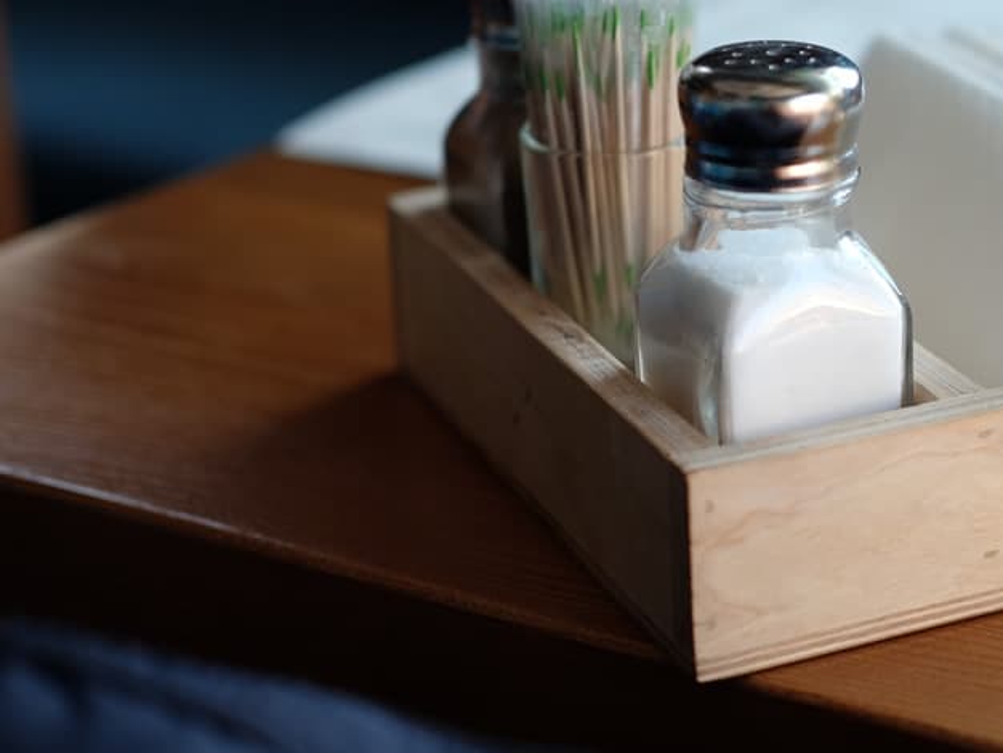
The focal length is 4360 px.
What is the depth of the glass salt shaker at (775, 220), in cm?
105.7
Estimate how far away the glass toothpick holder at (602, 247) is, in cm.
113.5
